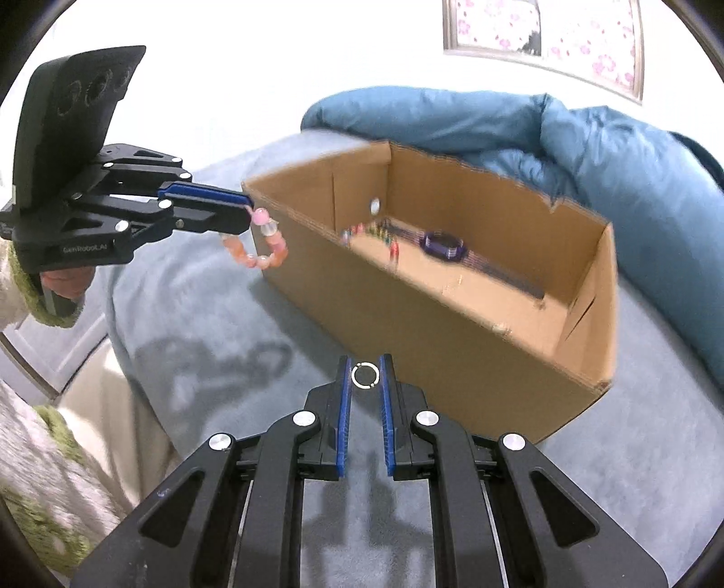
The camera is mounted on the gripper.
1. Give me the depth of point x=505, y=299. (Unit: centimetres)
about 27.1 centimetres
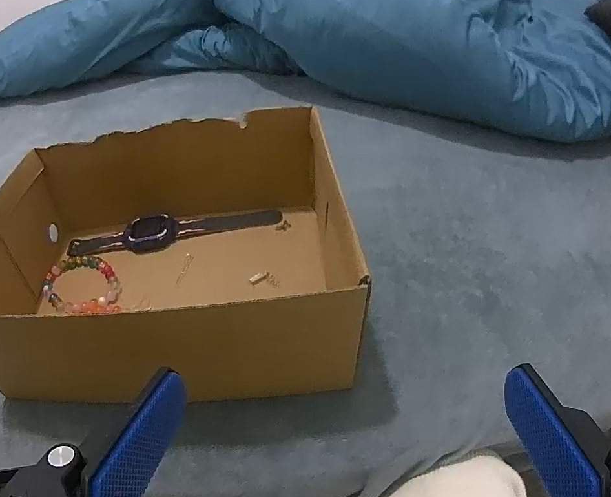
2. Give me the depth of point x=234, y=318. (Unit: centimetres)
about 19.0 centimetres
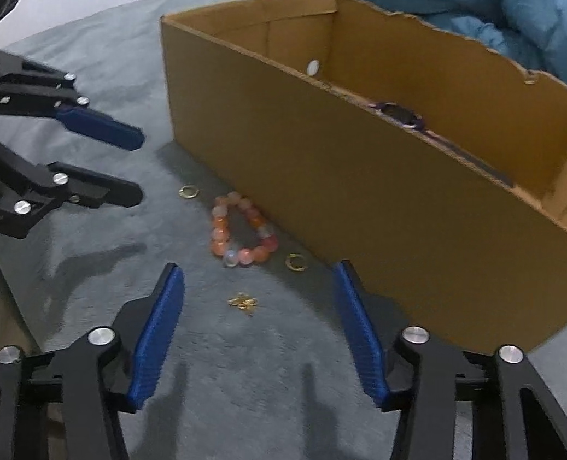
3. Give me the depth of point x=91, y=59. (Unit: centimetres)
about 37.6 centimetres
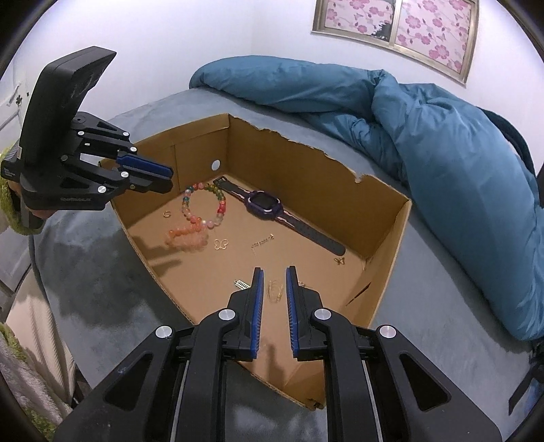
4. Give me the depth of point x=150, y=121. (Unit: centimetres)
about 48.6 centimetres
